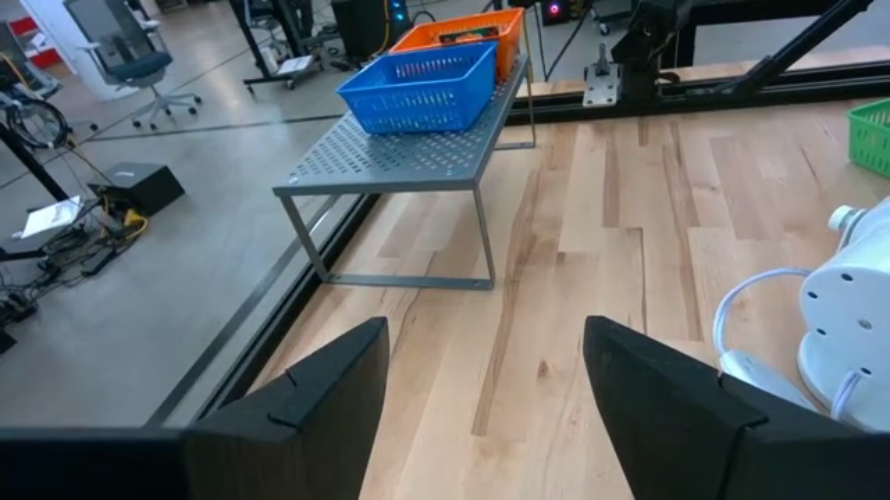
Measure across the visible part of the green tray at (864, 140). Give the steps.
Real size ≈ 7.0 cm
Opposite edges: (869, 104), (869, 168)
Apparent size = 168 - 104 = 64 px
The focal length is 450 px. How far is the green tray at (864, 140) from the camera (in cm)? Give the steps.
Depth = focal length * real size / apparent size = 450 * 7.0 / 64 = 49.2 cm
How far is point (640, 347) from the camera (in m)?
0.086
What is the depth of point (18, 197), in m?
3.290
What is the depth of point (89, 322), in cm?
208.1
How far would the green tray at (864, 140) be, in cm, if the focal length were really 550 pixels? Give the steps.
Depth = focal length * real size / apparent size = 550 * 7.0 / 64 = 60.2 cm
